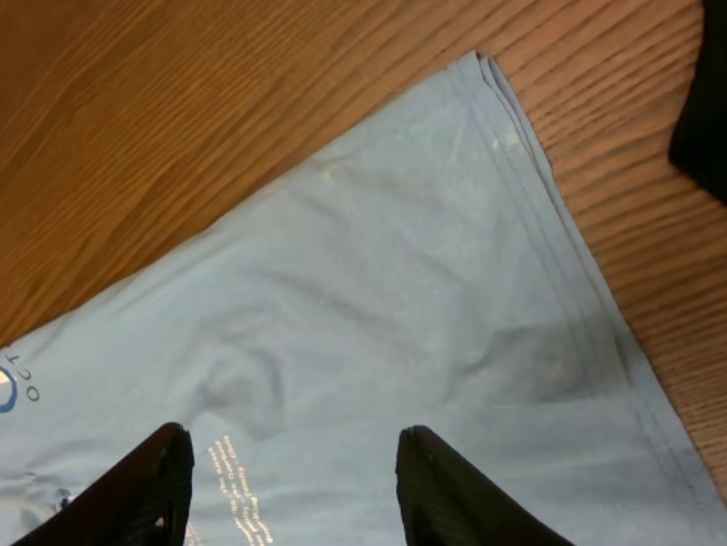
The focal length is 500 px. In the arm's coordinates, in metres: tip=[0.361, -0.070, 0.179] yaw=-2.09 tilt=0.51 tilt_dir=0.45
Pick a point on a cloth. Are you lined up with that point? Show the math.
Cloth: at (386, 302)
Where the gripper would land: (443, 288)
Error right in the image ~ -0.031 m
Error up in the image ~ -0.011 m
Image right, in the arm's axes = (cos(yaw), sin(yaw)) = (cos(-2.09), sin(-2.09)) = (-0.496, -0.868)
Image up, in the arm's axes = (-sin(yaw), cos(yaw)) = (0.868, -0.496)
Move = error right * image right + error up * image up = -0.031 * (-0.496, -0.868) + (-0.011) * (0.868, -0.496) = (0.006, 0.032) m
New position = tip + move = (0.361, -0.070) + (0.006, 0.032) = (0.367, -0.038) m
Length of the move = sqrt(0.006**2 + 0.032**2) = 0.033 m
Lined up (within 0.02 m)? 0.033 >= 0.02, so no
